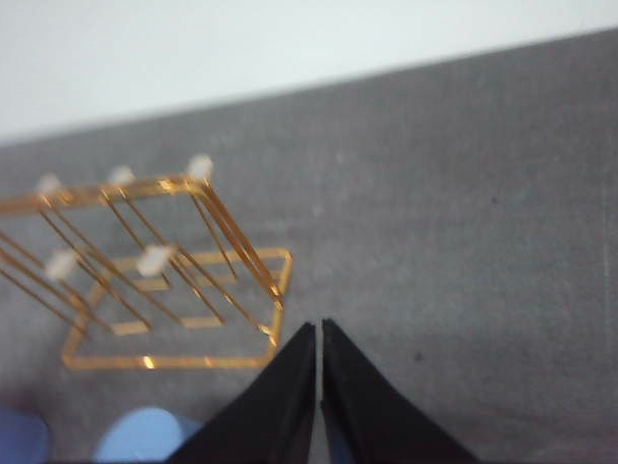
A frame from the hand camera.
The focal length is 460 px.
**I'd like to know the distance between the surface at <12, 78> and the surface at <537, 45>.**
82.8cm

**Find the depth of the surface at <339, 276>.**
44.8cm

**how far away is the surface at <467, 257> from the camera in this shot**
41.9cm

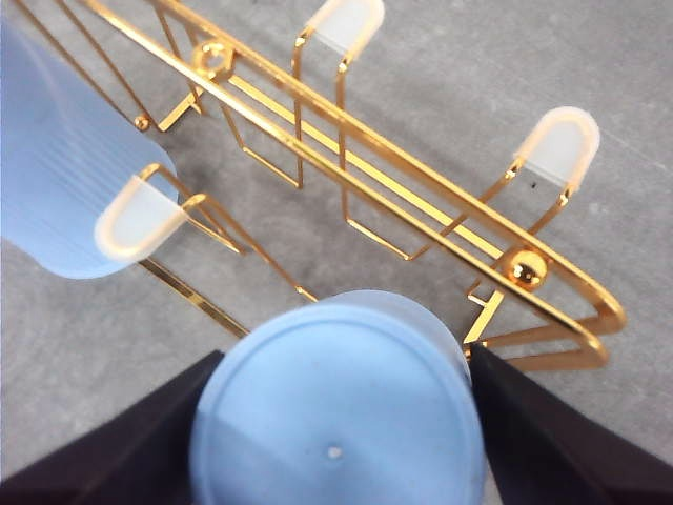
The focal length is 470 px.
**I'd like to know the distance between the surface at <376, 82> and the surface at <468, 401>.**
25.9cm

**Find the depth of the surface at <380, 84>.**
30.8cm

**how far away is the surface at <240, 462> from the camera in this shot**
9.2cm

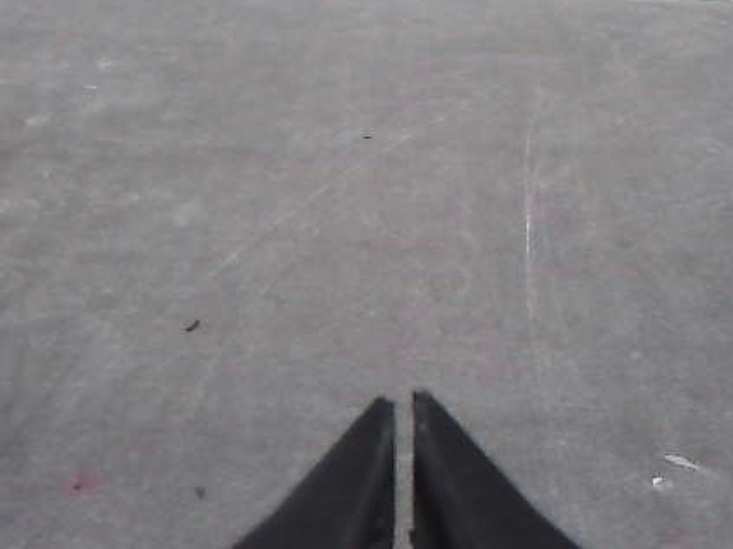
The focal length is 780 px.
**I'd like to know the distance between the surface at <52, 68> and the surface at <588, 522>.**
42.9cm

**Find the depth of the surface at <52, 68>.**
50.5cm

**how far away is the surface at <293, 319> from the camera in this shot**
31.6cm

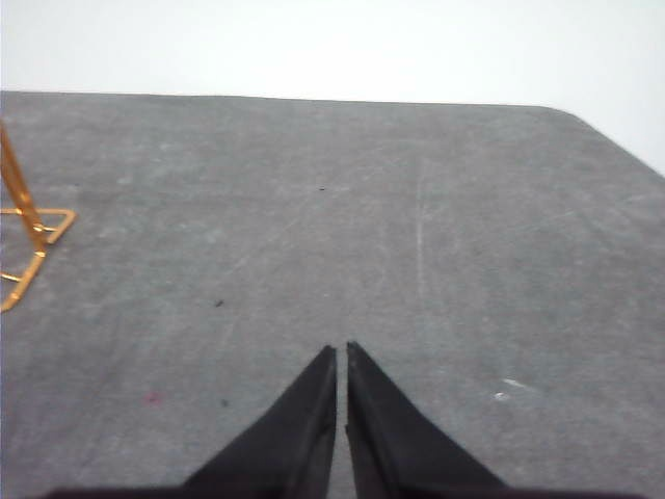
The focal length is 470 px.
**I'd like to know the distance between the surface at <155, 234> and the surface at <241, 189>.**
9.8cm

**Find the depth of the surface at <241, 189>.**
44.1cm

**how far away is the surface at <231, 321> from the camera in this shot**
29.3cm

